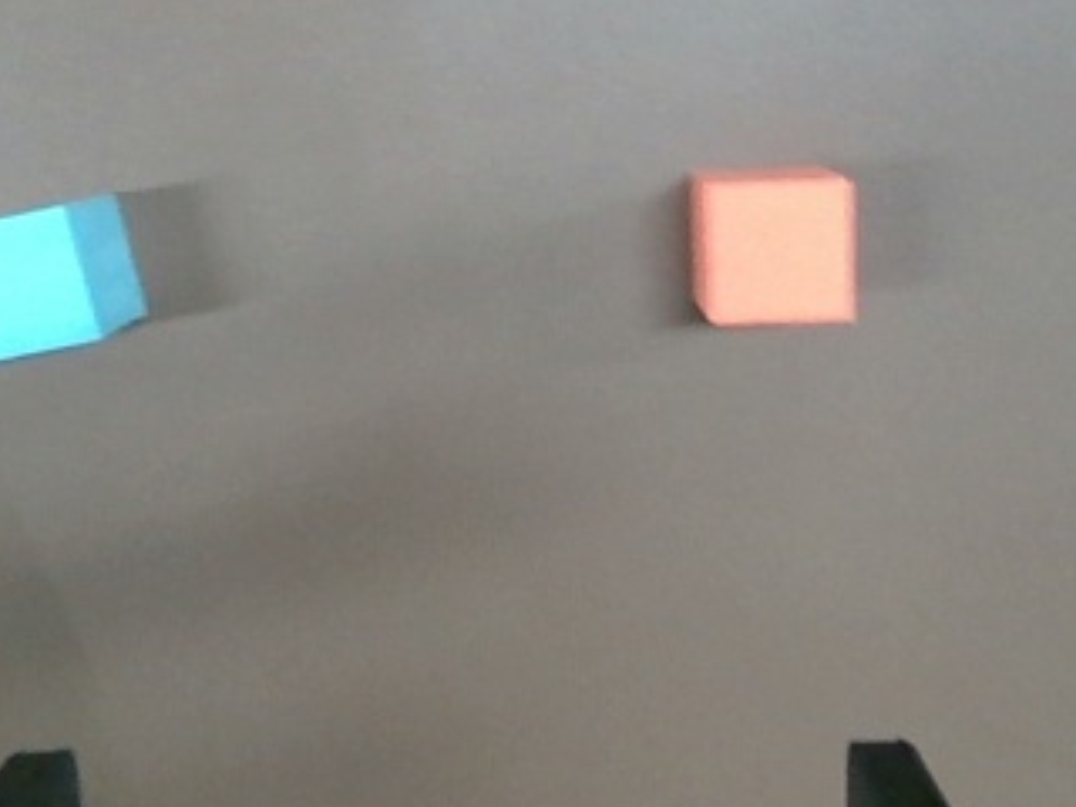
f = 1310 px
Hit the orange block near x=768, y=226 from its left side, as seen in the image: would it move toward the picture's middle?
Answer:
No.
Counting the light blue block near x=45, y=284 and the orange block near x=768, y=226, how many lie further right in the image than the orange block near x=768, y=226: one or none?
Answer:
None.
